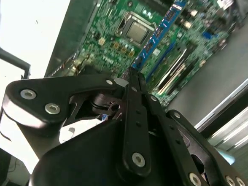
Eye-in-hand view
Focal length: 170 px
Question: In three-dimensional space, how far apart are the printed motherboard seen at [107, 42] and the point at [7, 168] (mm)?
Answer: 2361 millimetres.

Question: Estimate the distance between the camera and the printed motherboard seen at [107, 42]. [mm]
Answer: 353 millimetres.

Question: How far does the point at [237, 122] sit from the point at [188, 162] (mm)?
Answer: 456 millimetres.

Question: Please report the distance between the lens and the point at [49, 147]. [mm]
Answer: 71 millimetres.

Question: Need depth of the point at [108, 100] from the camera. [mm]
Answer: 114 millimetres.

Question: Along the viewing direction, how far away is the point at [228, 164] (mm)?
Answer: 96 millimetres.

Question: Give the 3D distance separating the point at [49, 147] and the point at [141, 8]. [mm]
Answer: 309 millimetres.

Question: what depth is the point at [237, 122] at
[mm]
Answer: 442 millimetres.

